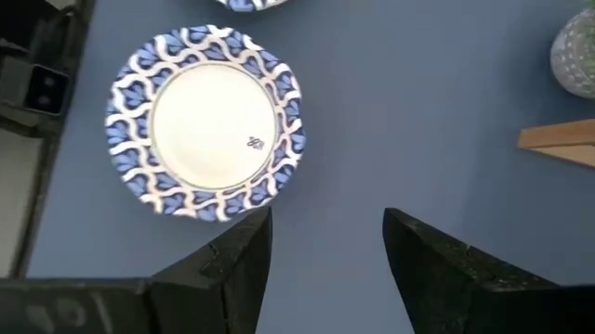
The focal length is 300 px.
depth of the spot at pixel (469, 113): 0.329 metres
the spot at pixel (570, 278) depth from viewpoint: 0.335 metres
the spot at pixel (417, 299) vs the spot at pixel (565, 30) nearer camera: The spot at pixel (417, 299)
distance from camera to the spot at pixel (429, 220): 0.334 metres
the spot at pixel (471, 42) camera range: 0.326 metres
the spot at pixel (353, 151) depth (from camera): 0.332 metres
true distance the spot at pixel (353, 151) to the spot at pixel (471, 42): 0.175 metres
